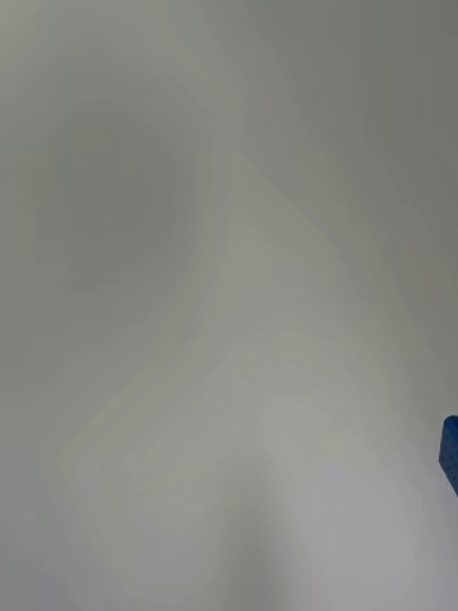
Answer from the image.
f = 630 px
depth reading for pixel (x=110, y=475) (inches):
12.2
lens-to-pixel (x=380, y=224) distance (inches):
13.5
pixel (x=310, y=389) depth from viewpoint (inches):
12.5
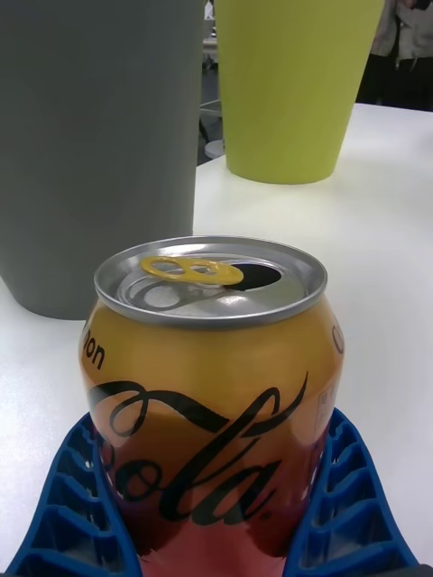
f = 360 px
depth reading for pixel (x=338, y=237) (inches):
14.1
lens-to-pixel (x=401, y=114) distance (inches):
31.2
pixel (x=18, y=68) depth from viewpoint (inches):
6.0
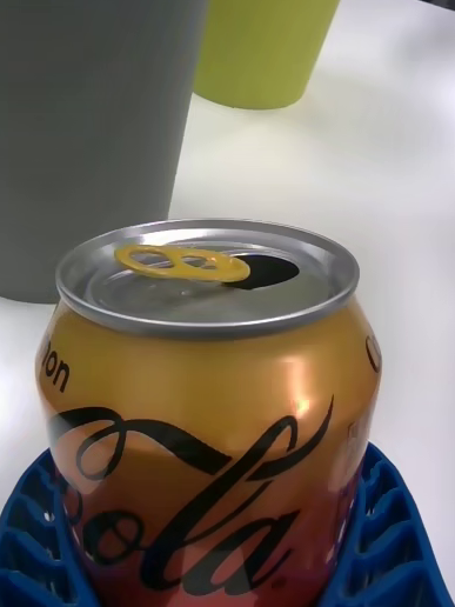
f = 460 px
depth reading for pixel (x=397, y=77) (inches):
24.3
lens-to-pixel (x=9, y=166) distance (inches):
8.2
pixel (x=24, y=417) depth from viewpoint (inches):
9.9
